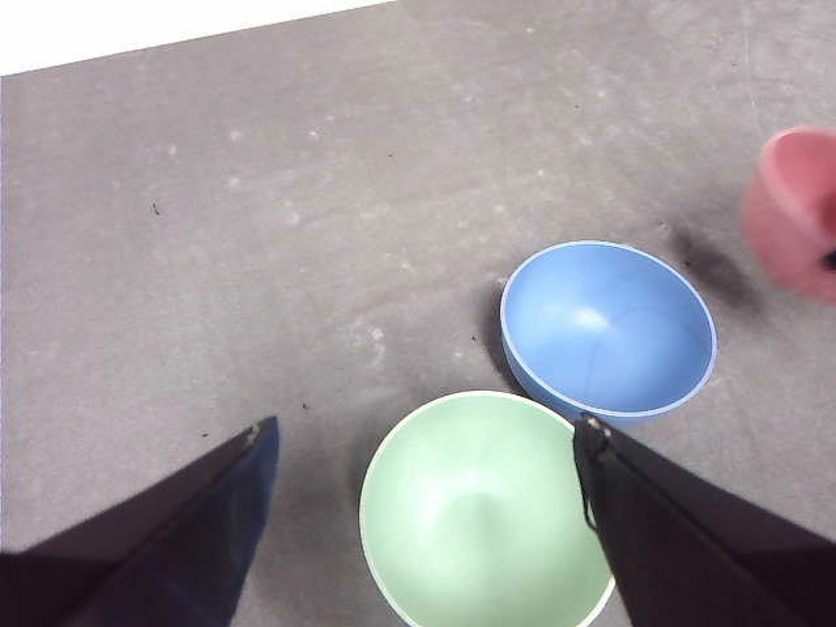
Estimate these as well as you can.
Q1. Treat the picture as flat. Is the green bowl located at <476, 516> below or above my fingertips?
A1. Below

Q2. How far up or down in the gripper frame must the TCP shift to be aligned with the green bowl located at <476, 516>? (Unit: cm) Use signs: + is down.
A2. 19.3

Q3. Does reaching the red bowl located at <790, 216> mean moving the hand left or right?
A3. right

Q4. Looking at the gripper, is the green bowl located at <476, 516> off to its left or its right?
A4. right

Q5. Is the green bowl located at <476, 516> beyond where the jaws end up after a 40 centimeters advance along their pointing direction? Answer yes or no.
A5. No

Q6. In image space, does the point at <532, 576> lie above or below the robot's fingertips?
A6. Below

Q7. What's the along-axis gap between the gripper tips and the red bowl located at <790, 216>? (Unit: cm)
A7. 28.3

